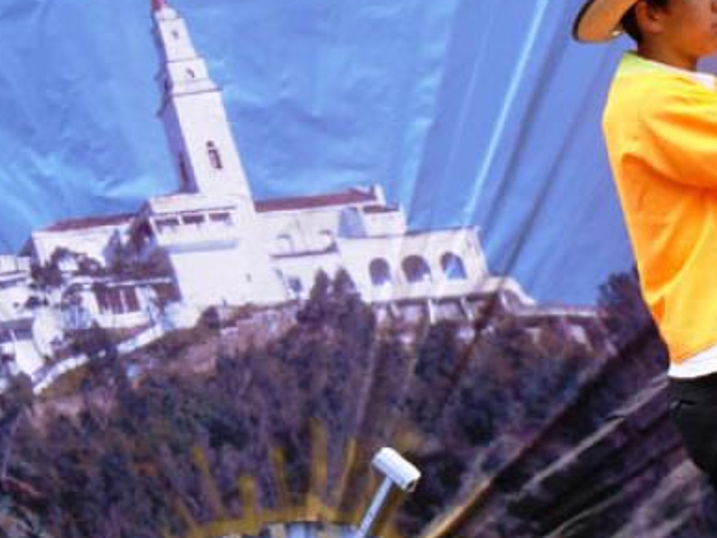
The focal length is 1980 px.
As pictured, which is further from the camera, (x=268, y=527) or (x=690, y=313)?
(x=268, y=527)

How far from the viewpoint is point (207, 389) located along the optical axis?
4.48 m

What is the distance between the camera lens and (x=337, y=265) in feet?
14.1

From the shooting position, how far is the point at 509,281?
13.7 feet

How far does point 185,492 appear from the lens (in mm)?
4562

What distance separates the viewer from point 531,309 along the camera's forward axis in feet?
13.7

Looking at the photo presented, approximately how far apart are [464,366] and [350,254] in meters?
0.35

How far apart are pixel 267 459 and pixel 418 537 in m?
0.38

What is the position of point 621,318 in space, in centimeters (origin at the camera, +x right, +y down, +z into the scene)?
(55, 10, 414)

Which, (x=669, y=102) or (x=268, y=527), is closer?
(x=669, y=102)

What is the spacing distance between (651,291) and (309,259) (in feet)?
2.65

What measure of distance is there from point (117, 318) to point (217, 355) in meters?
0.25

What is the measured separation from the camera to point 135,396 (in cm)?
455

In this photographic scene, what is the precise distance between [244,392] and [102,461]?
414mm

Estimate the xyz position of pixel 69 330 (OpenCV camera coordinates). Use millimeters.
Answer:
(-664, 140, 4553)

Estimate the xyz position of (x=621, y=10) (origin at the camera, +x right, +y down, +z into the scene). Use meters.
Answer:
(0.51, -0.50, 3.84)

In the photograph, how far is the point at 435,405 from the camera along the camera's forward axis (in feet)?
14.1

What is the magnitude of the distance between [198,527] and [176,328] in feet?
1.57

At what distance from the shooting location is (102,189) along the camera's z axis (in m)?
4.45

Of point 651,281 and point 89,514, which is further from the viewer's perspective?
point 89,514

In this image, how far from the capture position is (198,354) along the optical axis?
4465 mm
